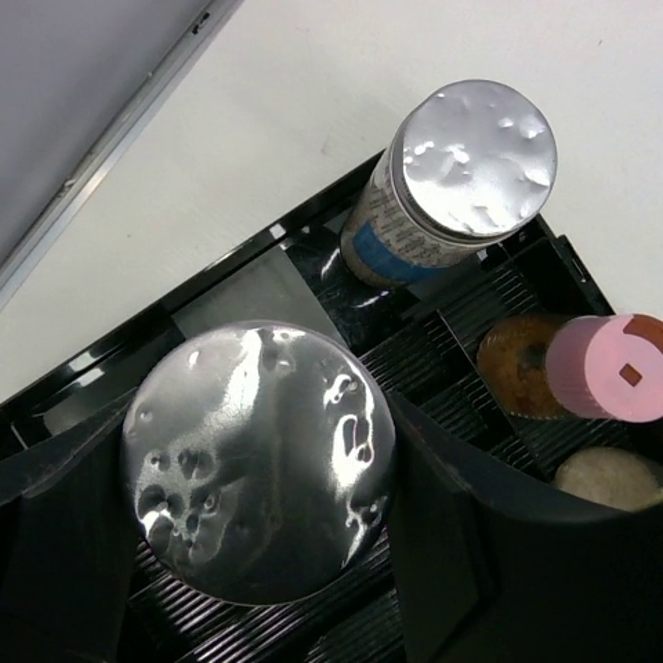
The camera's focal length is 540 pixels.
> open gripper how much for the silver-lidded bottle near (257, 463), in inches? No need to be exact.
2
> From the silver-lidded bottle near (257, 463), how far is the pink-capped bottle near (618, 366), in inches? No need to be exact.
8
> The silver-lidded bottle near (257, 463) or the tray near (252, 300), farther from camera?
tray
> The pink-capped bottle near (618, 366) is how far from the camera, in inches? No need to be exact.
9
